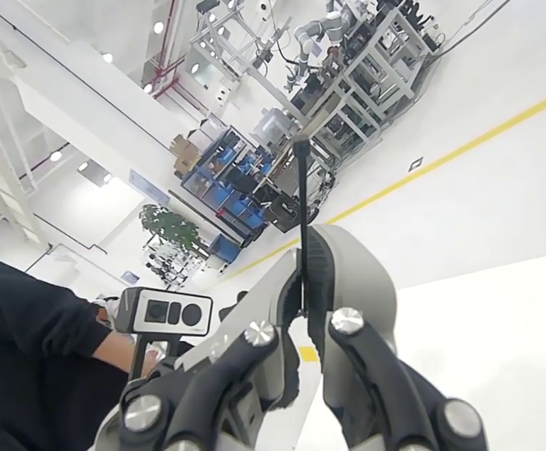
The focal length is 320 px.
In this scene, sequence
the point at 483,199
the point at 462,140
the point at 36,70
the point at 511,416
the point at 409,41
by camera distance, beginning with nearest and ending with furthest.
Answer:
the point at 511,416, the point at 483,199, the point at 462,140, the point at 409,41, the point at 36,70

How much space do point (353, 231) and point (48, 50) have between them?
556.9cm

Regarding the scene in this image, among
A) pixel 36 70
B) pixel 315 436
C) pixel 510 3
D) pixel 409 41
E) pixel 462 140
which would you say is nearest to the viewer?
pixel 315 436

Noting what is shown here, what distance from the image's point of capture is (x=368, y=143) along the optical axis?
3.843 metres

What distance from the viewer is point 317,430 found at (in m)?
0.494

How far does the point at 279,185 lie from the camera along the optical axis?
4.666 meters

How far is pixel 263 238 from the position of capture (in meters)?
5.390

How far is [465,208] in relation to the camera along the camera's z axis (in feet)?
5.407

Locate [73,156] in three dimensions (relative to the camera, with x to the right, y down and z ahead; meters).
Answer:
(-4.598, -1.570, 7.999)

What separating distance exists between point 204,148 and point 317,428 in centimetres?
560.7

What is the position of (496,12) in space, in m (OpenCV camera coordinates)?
(2.353, -2.209, 3.241)

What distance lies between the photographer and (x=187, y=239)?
6191 millimetres

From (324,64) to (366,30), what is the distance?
2.058 feet

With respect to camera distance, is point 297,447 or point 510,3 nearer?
point 297,447

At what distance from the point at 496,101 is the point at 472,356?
2387mm

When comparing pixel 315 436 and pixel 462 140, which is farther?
pixel 462 140

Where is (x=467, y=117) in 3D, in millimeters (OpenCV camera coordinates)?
(1470, -806, 2293)

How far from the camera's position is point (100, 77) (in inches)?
219.56

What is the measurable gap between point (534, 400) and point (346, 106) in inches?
168.53

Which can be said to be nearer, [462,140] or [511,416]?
[511,416]

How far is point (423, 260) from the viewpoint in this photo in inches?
65.26

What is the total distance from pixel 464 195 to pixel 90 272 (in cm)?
822.1

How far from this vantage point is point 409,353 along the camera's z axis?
45.1 cm
